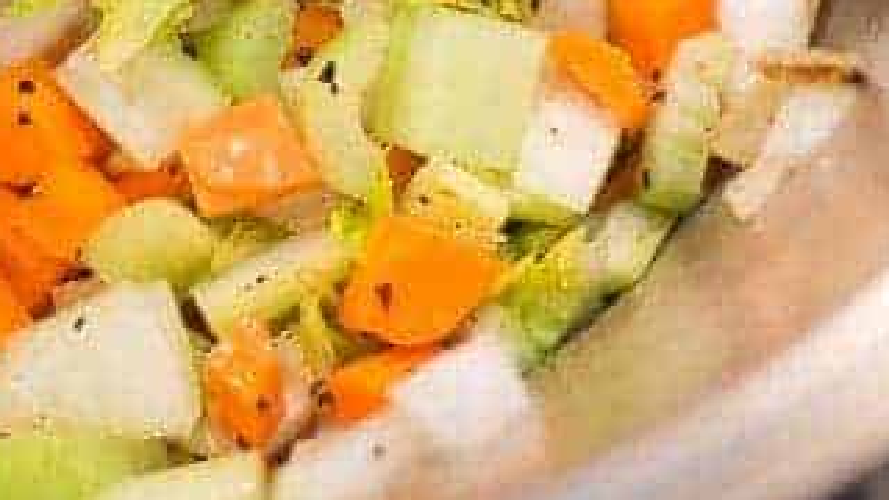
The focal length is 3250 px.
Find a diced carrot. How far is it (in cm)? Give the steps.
Pixel: (415, 281)
Endpoints: (340, 304), (498, 259)
Size in pixels = √((498 - 340)² + (304 - 259)²) = 164 px
Real size ≈ 1.3 cm
Distance = focal length × real size / size in pixels = 3250 × 1.3 / 164 = 25.8 cm
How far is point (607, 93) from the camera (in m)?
0.269
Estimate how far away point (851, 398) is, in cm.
21.9
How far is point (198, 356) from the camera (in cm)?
26.4
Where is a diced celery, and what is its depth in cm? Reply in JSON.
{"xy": [12, 481], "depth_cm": 25.4}
